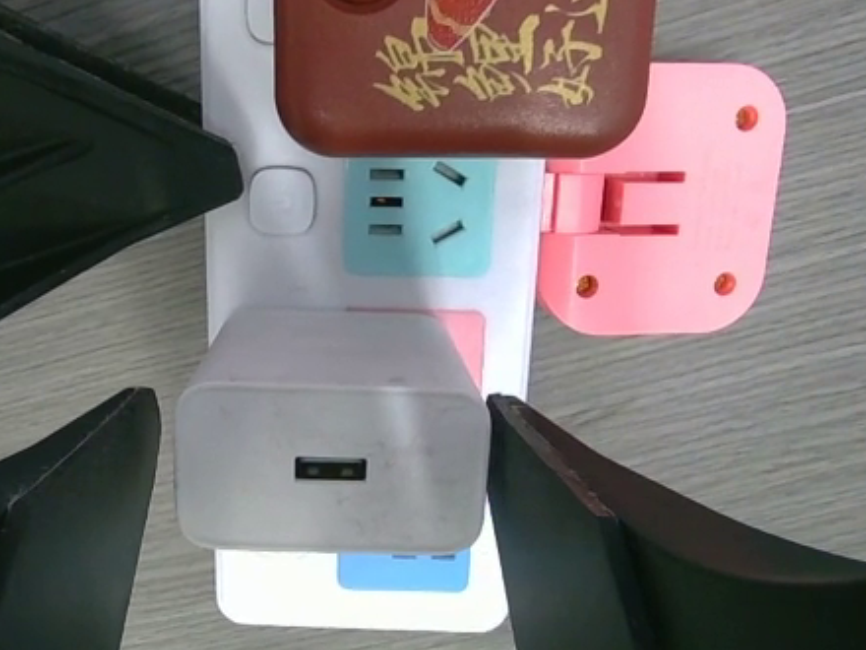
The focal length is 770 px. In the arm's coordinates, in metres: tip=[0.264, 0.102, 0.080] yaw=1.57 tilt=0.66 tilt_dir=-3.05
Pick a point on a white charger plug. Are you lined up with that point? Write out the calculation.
White charger plug: at (335, 426)
Going straight down, the gripper lands at: (317, 415)
Offset right in the picture ~ 0.005 m
Offset up in the picture ~ 0.005 m
Picture right, in the arm's axes = (cos(yaw), sin(yaw)) = (cos(1.57), sin(1.57)) = (0.001, 1.000)
Picture up, in the arm's axes = (-sin(yaw), cos(yaw)) = (-1.000, 0.001)
Move = offset right * picture right + offset up * picture up = 0.005 * (0.001, 1.000) + 0.005 * (-1.000, 0.001) = (-0.005, 0.005) m
New position = tip + move = (0.264, 0.102) + (-0.005, 0.005) = (0.259, 0.107) m
Distance to move = sqrt((-0.005)**2 + 0.005**2) = 0.007 m
Lined up (within 0.02 m)? 0.007 < 0.02, so yes
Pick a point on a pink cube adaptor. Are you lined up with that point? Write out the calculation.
Pink cube adaptor: at (654, 223)
Going straight down, the gripper lands at: (317, 415)
Offset right in the picture ~ 0.076 m
Offset up in the picture ~ 0.034 m
Picture right, in the arm's axes = (cos(yaw), sin(yaw)) = (cos(1.57), sin(1.57)) = (0.001, 1.000)
Picture up, in the arm's axes = (-sin(yaw), cos(yaw)) = (-1.000, 0.001)
Move = offset right * picture right + offset up * picture up = 0.076 * (0.001, 1.000) + 0.034 * (-1.000, 0.001) = (-0.034, 0.076) m
New position = tip + move = (0.264, 0.102) + (-0.034, 0.076) = (0.230, 0.178) m
Distance to move = sqrt((-0.034)**2 + 0.076**2) = 0.083 m
Lined up (within 0.02 m)? 0.083 >= 0.02, so no
